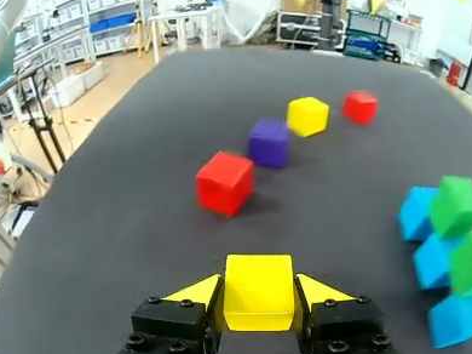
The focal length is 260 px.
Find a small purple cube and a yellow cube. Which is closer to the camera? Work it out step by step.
Small purple cube: at (269, 140), depth ≈ 21.1 cm
Yellow cube: at (306, 112), depth ≈ 25.1 cm
Depths: 21.1 < 25.1
Closer to the camera: small purple cube
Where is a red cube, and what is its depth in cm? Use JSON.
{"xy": [224, 181], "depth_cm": 16.9}
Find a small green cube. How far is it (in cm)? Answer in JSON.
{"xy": [460, 206], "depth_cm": 12.1}
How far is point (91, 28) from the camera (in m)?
3.03
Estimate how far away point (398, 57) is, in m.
3.62
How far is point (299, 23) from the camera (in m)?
3.03
